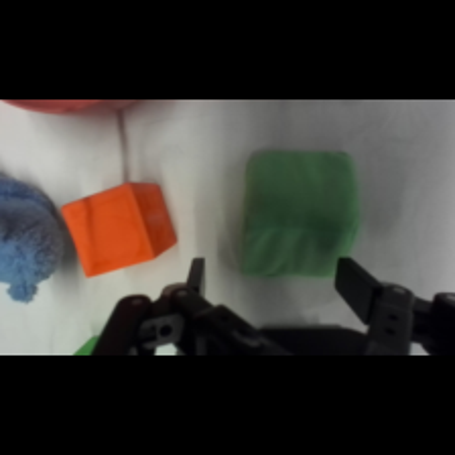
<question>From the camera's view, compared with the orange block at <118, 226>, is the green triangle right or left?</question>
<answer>right</answer>
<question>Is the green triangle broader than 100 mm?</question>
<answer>no</answer>
